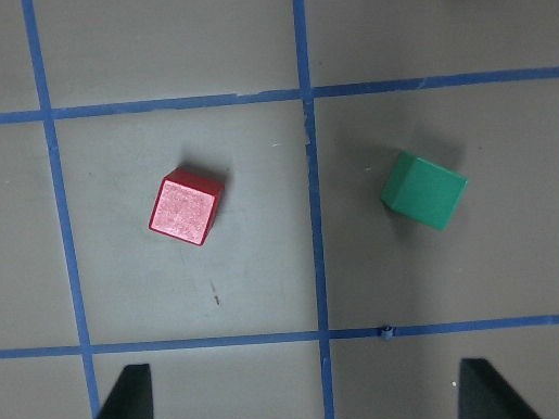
The distance between the lens and the point at (326,34) is 44 cm.
Measured point to point, the point at (551,90) and the point at (502,142) are 6 cm apart.
In camera coordinates, the point at (502,142) has a depth of 46 cm.
As far as I can tell, the point at (199,48) is 44 cm from the camera.
The distance from the camera to the point at (287,119) is 46 cm.
